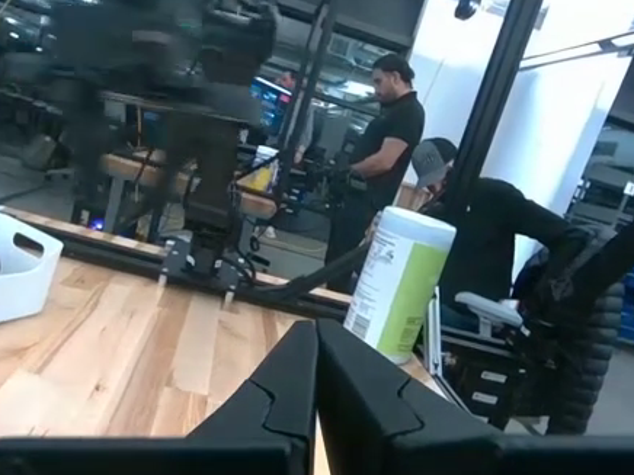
point (61, 372) depth value:
42.8 centimeters
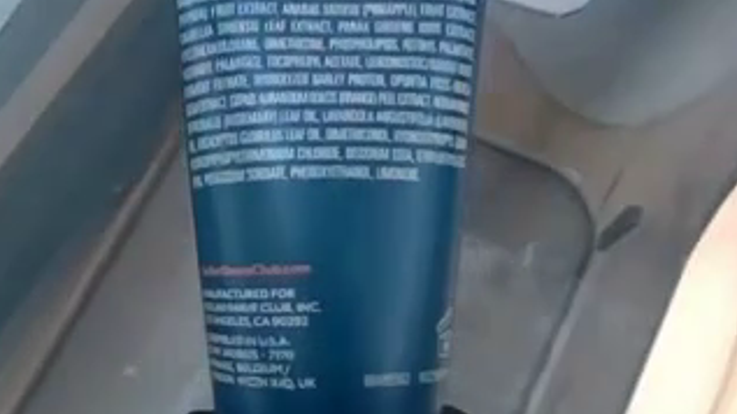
point (177, 357) depth value:
19.8 centimeters
